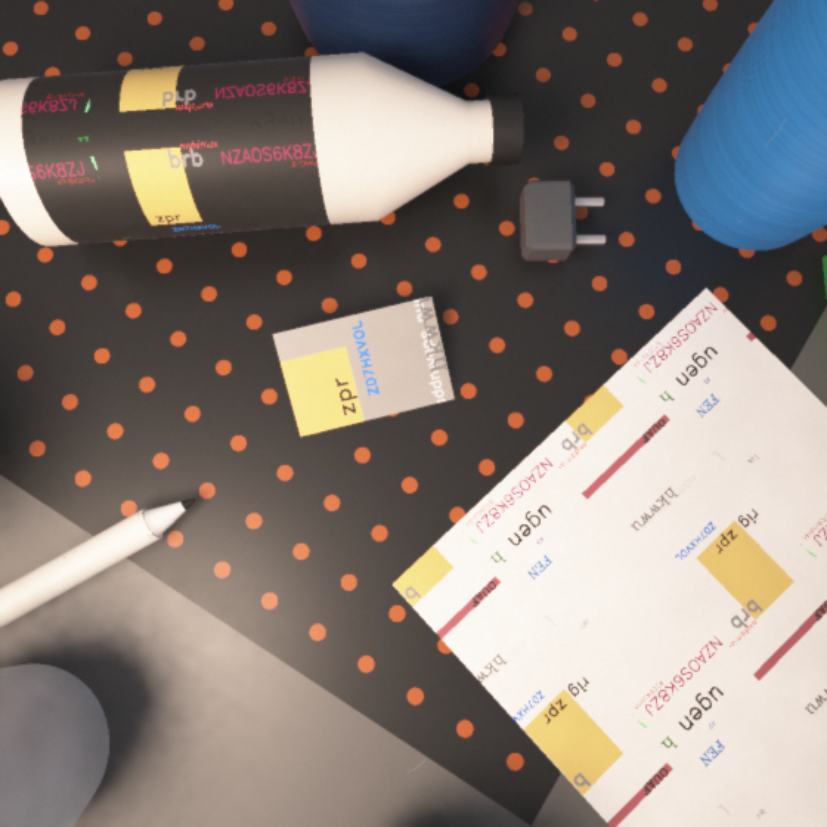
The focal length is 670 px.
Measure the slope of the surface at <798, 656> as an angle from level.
0°
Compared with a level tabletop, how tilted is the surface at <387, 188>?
70°
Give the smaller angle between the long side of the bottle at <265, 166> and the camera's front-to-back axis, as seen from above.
86°
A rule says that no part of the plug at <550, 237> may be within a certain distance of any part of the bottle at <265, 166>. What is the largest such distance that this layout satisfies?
1 centimeter
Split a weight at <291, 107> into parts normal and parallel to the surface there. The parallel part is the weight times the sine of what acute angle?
4°
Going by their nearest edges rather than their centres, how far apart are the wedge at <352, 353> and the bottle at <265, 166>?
4 centimeters
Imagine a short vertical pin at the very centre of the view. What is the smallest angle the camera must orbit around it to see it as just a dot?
7°
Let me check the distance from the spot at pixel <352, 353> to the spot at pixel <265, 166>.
9 centimeters
